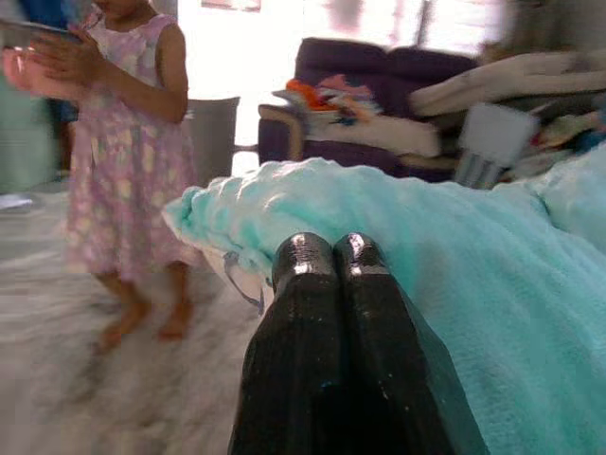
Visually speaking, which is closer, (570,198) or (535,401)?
(535,401)

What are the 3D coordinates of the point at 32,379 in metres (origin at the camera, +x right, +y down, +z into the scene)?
(-0.678, 0.379, 0.956)

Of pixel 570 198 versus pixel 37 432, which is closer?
pixel 570 198

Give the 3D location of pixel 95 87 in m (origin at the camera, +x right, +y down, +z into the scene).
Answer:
(-0.453, -0.301, 0.827)

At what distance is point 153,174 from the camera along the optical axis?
98.1cm

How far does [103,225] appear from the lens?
1.02m

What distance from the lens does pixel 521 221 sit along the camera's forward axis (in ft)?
0.50

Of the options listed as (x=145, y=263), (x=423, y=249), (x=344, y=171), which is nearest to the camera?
(x=423, y=249)

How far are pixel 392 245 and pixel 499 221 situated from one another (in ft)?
0.19

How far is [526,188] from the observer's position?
19.2 cm

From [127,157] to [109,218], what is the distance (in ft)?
0.60

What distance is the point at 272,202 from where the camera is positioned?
0.12 meters

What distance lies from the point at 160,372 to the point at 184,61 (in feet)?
2.59

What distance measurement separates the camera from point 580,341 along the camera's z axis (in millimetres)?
101

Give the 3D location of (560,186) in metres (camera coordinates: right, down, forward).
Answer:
(0.119, -0.019, 0.178)

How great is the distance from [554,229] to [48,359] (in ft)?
3.97

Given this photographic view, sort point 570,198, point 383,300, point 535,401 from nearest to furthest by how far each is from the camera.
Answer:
point 383,300
point 535,401
point 570,198

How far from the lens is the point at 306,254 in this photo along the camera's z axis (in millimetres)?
87

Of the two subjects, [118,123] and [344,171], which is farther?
[118,123]

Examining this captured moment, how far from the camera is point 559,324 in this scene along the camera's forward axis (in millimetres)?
105

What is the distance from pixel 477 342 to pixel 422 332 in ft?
0.14

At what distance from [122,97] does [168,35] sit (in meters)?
0.19

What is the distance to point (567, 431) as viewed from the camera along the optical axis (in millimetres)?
87
